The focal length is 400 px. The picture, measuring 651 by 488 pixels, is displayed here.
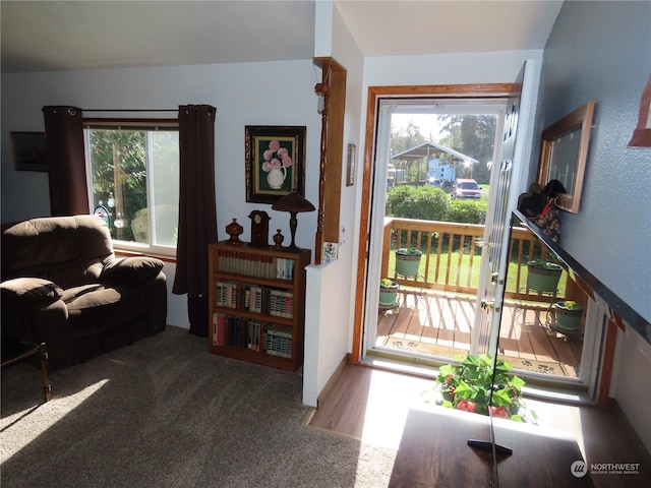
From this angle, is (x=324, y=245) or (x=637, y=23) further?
(x=324, y=245)

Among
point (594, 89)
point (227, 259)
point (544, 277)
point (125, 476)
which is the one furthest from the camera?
point (227, 259)

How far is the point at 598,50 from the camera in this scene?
1260mm

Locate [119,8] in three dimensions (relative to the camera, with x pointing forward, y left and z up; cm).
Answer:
(216, 112, 129)

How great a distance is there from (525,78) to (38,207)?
4485 mm

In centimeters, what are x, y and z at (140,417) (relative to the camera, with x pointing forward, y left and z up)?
(229, 107, -101)

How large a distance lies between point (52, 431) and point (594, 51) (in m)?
3.01

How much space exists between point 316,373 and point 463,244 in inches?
89.8

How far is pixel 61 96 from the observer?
3.72 m

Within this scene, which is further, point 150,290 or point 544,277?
point 150,290

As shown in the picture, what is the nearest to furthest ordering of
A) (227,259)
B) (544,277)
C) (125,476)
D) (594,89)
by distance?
(544,277) → (594,89) → (125,476) → (227,259)

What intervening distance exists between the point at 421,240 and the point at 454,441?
3.06m

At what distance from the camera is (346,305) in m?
2.96

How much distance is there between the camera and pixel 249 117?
3105 mm

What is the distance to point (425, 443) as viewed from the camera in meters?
1.26

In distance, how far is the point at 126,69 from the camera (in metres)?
3.40

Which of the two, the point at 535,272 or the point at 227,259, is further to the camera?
the point at 227,259

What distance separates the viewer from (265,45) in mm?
2600

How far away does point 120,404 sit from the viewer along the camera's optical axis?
7.91 ft

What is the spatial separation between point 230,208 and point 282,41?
4.50ft

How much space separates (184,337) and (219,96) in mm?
2032

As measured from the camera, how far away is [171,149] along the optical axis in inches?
136

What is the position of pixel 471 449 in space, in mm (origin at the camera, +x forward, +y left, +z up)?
(1237, -457, -644)
